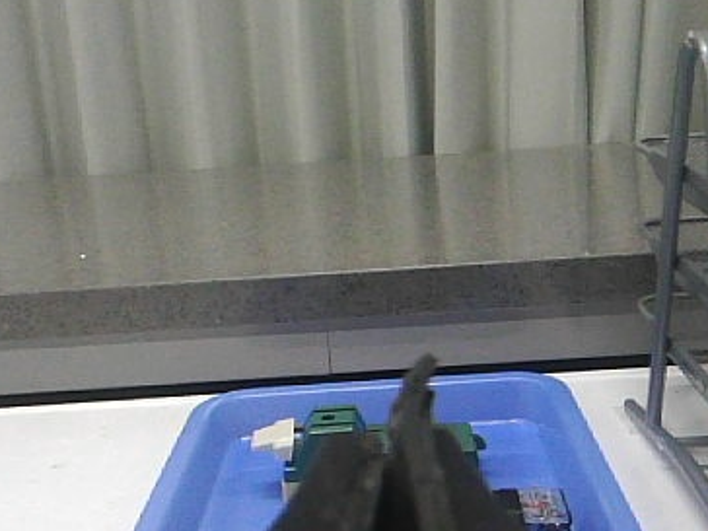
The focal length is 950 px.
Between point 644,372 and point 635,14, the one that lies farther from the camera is point 635,14.
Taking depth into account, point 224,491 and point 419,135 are 811 mm apart.
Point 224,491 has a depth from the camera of 604 mm.
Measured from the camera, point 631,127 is 1299 mm away.
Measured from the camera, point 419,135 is 1327 mm away.
